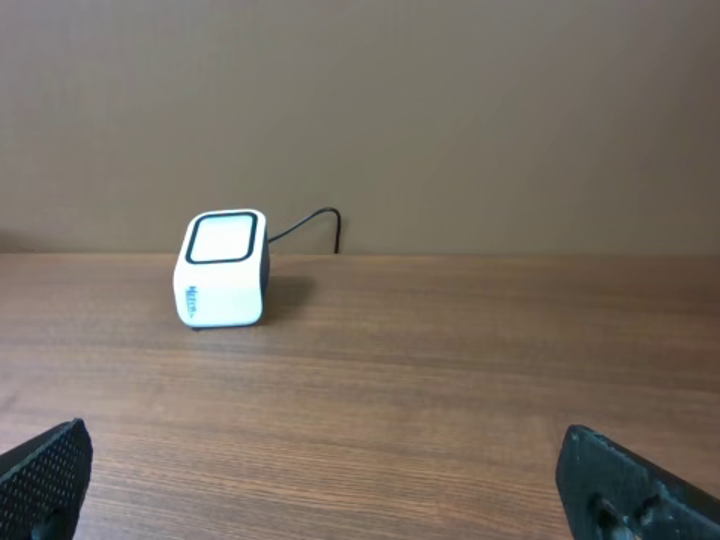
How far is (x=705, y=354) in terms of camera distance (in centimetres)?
42.0

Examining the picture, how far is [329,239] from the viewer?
0.643 metres

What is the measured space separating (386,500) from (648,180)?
0.461m

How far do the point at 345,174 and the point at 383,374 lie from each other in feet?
0.914

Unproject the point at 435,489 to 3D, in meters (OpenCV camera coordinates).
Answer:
(0.047, 0.138, 0.309)

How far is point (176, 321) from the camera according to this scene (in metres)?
0.508

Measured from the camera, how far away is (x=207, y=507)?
29.9cm

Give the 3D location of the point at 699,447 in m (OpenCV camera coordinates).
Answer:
(0.221, 0.116, 0.332)

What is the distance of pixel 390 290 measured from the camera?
548 mm

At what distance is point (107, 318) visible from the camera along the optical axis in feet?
1.712

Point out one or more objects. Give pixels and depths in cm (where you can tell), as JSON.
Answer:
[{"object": "scanner", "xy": [224, 269], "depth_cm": 47.7}, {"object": "thin black cable", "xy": [305, 221]}]

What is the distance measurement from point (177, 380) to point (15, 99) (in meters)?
0.483

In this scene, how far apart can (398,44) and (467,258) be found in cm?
26.1

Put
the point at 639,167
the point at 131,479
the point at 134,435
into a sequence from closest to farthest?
the point at 131,479 → the point at 134,435 → the point at 639,167

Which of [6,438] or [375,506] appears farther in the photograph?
[6,438]

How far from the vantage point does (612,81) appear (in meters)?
0.513

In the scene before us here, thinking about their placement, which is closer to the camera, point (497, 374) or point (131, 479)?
point (131, 479)

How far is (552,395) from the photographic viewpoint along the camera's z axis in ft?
1.255
